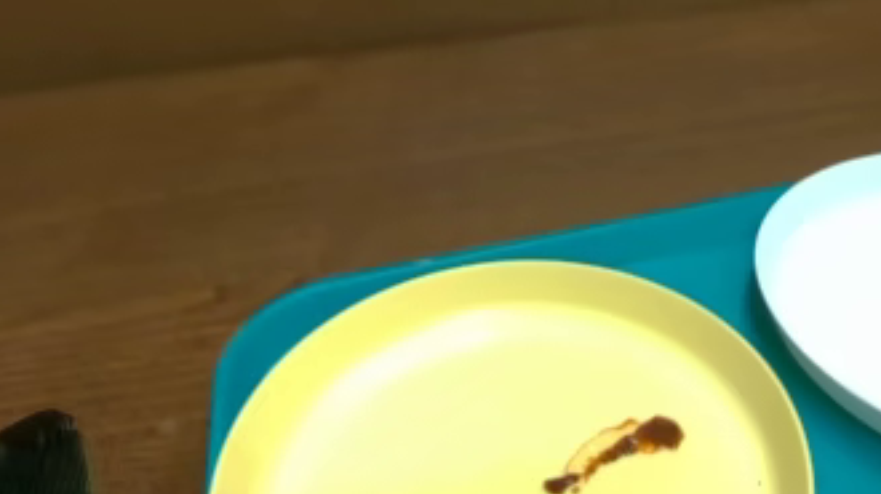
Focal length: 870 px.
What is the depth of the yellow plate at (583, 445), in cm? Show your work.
Actual size ≈ 18.6 cm
Opposite edges: (225, 445), (804, 445)
Size in the image = 804 − 225 = 579 px
Distance = focal length × actual size / size in the image = 870 × 18.6 / 579 = 27.9 cm
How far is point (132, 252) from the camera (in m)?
0.426
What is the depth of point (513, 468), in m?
0.288
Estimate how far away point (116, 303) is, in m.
0.393
